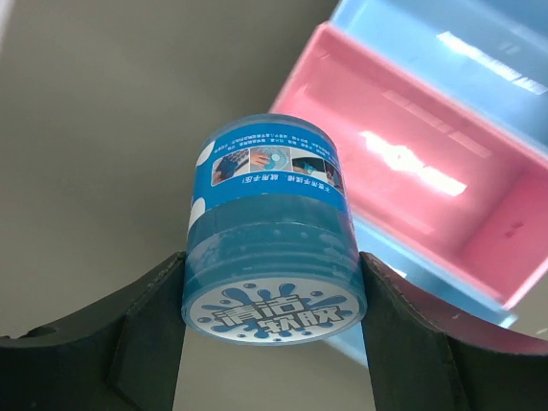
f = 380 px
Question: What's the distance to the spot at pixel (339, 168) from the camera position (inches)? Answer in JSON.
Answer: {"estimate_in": 5.9}

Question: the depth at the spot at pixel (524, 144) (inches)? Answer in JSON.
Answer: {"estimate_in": 7.3}

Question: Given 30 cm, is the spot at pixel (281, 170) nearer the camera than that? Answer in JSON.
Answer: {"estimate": true}

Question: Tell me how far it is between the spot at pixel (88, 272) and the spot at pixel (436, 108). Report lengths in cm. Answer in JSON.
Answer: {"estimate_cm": 30.0}

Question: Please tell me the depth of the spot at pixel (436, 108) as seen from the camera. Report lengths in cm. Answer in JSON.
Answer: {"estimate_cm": 21.6}

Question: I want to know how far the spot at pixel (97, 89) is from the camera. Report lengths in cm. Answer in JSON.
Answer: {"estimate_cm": 28.8}

